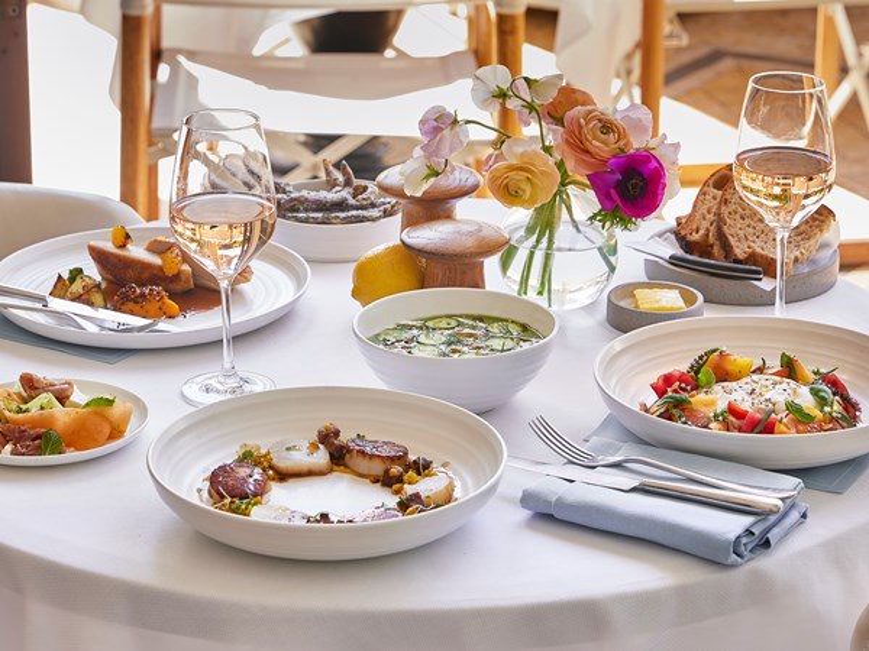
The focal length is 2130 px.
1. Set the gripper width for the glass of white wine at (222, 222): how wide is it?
0.08 m
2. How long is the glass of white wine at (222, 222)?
0.22 m
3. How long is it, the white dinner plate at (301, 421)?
0.25 m
